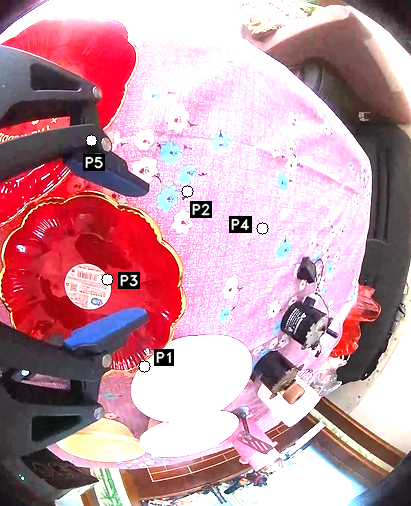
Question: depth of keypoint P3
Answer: 0.157 m

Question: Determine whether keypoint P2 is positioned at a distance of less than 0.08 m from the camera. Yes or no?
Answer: No

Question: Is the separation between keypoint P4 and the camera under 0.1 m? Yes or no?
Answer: No

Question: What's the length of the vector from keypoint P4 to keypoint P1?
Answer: 0.187 m

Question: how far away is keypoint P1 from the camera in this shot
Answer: 0.151 m

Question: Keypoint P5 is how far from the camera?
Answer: 0.063 m

